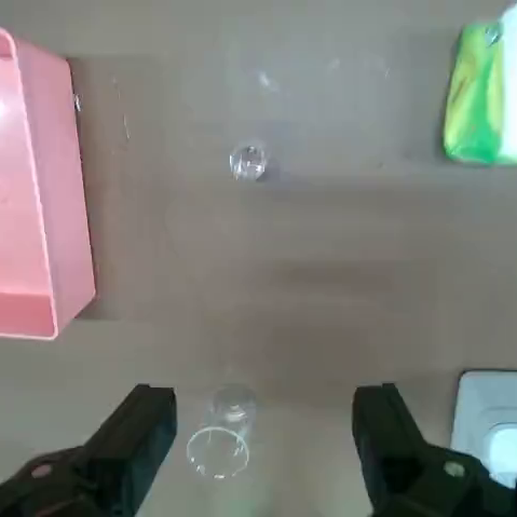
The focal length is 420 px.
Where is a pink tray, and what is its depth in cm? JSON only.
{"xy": [17, 252], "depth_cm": 55.5}
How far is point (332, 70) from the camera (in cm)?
46.1
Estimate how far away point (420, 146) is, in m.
0.477
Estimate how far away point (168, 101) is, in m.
0.485
